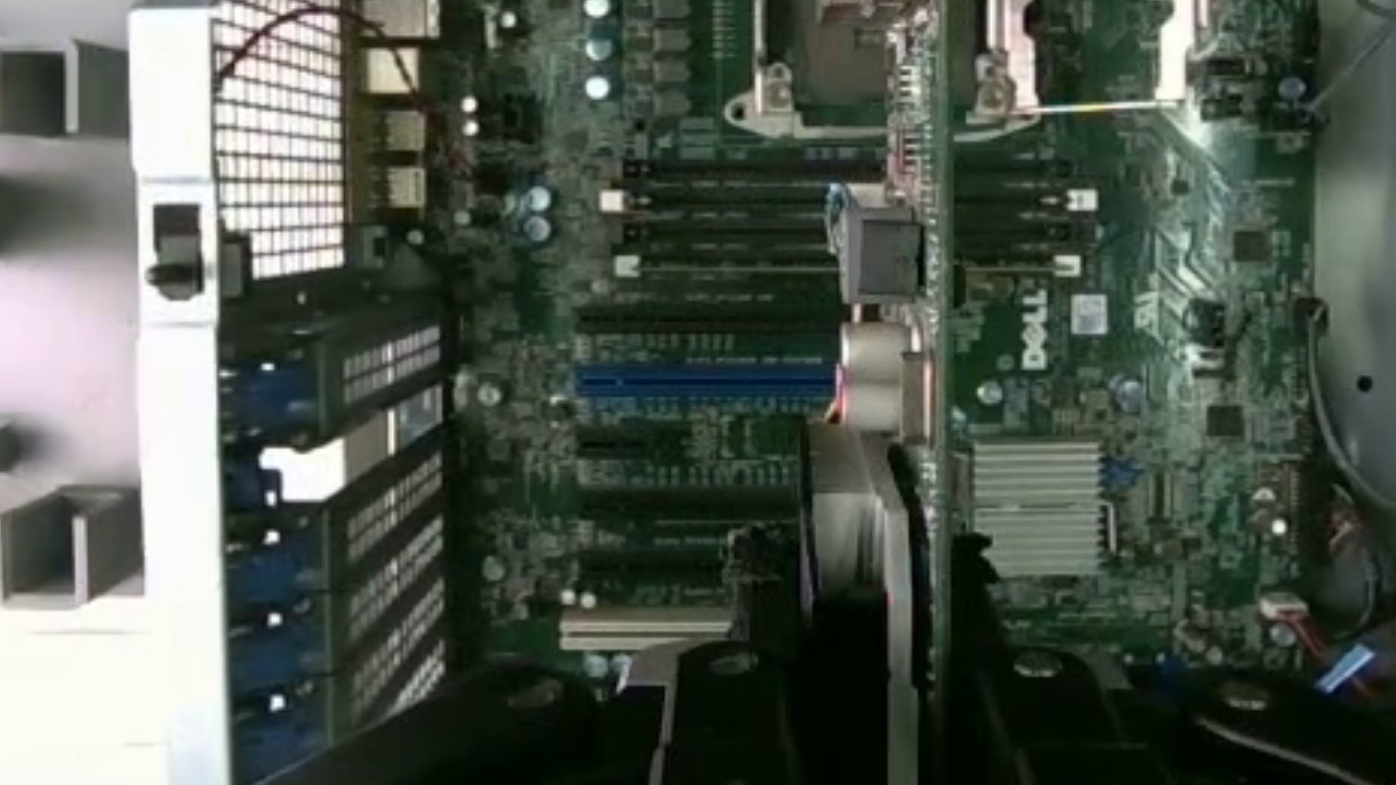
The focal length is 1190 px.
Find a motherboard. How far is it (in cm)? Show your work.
Location: (621, 127)
Opposite edges: (377, 210), (1310, 210)
Apparent size = 1310 - 377 = 933 px
Actual size ≈ 30.3 cm
Depth = focal length * actual size / apparent size = 1190 * 30.3 / 933 = 38.6 cm
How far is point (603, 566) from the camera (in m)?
0.392
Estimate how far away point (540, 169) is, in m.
0.389
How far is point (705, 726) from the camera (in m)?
0.097
